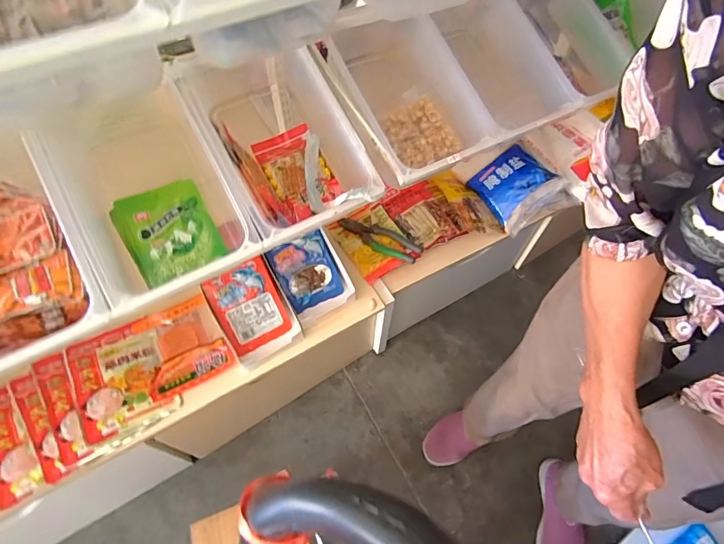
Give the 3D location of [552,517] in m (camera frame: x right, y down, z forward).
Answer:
(0.432, 0.546, 0.958)

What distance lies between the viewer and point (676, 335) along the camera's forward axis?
0.370m

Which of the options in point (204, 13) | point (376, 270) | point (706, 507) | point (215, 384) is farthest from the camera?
point (376, 270)

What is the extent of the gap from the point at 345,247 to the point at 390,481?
55.8cm

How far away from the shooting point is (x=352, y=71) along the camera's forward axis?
2.694ft

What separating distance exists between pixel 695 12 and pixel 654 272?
23.3 cm

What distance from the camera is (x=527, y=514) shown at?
98.5 centimetres

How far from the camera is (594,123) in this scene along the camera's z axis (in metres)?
1.039

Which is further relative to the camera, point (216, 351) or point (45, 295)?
point (216, 351)

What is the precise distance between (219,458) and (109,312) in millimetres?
661

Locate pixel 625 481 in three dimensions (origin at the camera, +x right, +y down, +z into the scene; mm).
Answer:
(235, 184, 373)

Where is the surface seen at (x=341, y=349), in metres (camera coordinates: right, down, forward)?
(-0.049, 0.201, 1.134)

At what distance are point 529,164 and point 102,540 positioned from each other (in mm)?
1271

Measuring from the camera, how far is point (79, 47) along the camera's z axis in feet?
1.057

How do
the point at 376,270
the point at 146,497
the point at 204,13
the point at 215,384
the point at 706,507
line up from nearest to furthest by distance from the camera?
the point at 204,13
the point at 706,507
the point at 215,384
the point at 376,270
the point at 146,497

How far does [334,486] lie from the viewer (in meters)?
0.200

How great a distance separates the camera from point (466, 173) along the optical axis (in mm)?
1015

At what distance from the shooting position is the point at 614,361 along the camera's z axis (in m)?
0.366

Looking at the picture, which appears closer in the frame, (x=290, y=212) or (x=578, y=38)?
(x=290, y=212)

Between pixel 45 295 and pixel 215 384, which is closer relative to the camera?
pixel 45 295

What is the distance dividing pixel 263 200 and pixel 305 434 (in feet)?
2.240

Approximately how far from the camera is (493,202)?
38.49 inches

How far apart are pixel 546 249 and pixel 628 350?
3.441 ft
